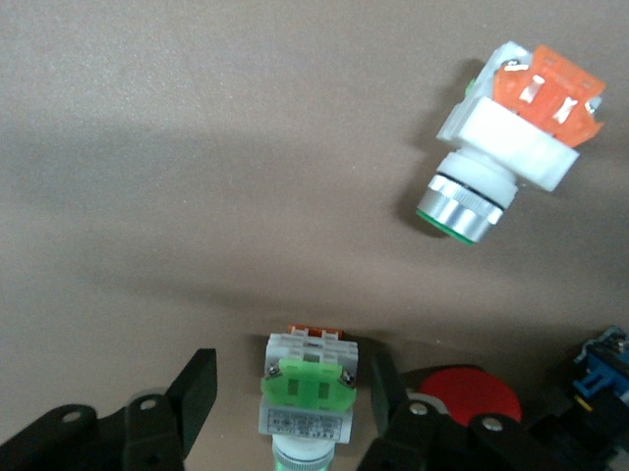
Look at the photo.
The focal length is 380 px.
What's the distance between the surface at column 51, row 420 and the surface at column 181, row 71? (Unit: cm)
Around 12.3 centimeters.
Find the depth of the surface at column 27, row 396. (Unit: cm)
Around 18.6 centimeters.
Could you work out the distance between the surface at column 188, row 160 and the surface at column 393, row 243? (Unit: cm)
Around 9.0 centimeters.
Estimate depth: the surface at column 181, row 71. (Unit: cm)
Around 14.5 centimeters.
depth of the surface at column 188, row 160
(Unit: cm)
Around 15.3 centimeters.
how far the surface at column 122, row 25 from the surface at column 40, row 131
(Unit: cm)
Around 5.5 centimeters.
Tell me if the surface at column 40, row 131 is beyond 35 centimeters from the camera. (Y/N)
N.
